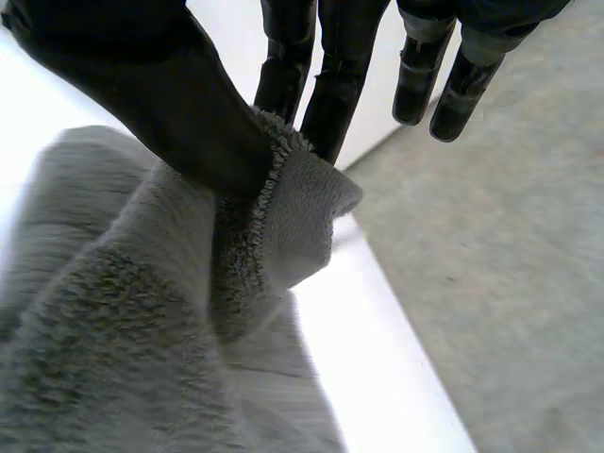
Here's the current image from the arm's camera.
The point at (560, 382) lies at roughly 49 cm from the camera.
The point at (428, 295) lies at roughly 65 cm from the camera.
The point at (288, 42) lies at roughly 14 cm from the camera.
The point at (542, 385) lies at roughly 50 cm from the camera.
The point at (523, 155) lies at roughly 65 cm from the camera.
The point at (478, 191) lies at roughly 67 cm from the camera.
Measured in 3D, the distance from the point at (288, 42) to the point at (406, 267) is 61 cm.
The distance from the point at (428, 295) to the point at (542, 385) is 20 cm.
